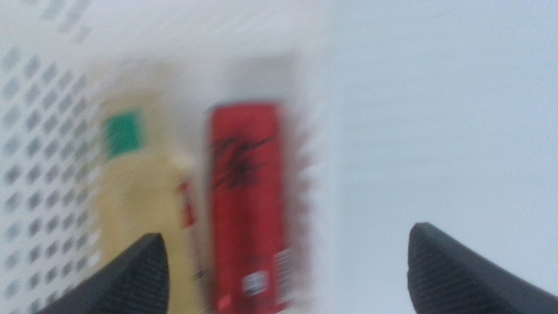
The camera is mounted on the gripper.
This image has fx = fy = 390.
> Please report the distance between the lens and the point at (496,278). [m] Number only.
0.084
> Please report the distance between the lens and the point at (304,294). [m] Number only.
0.294
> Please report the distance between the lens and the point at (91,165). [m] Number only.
0.274
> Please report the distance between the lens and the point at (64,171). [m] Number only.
0.251
